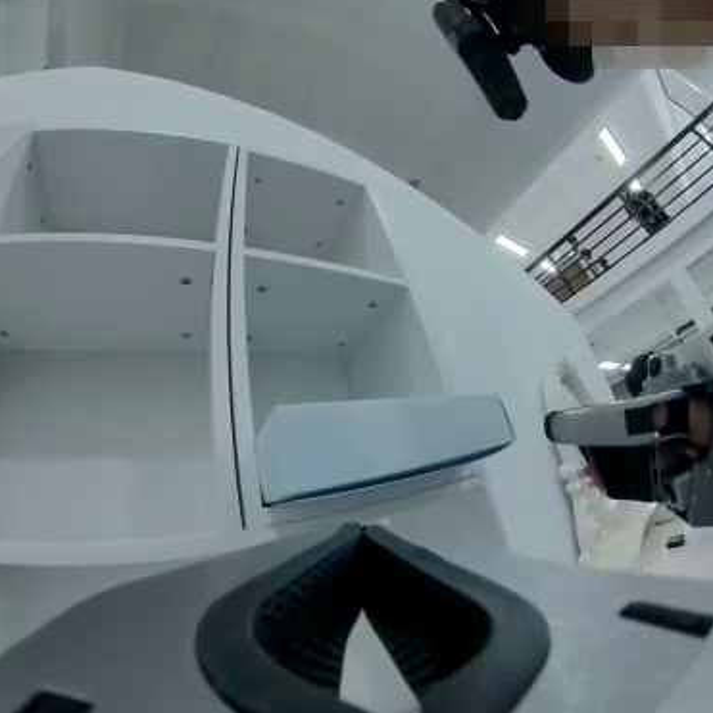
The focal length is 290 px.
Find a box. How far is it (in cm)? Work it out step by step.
Location: (373, 444)
Opposite edges: (374, 401), (391, 481)
Apparent span = √((391 − 374)² + (481 − 401)²) = 82 px
True span ≈ 6.4 cm
Depth = focal length × true span / apparent span = 290 × 6.4 / 82 = 22.6 cm
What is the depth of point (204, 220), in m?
0.53
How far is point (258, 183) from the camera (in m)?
0.49
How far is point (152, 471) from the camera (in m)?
0.37
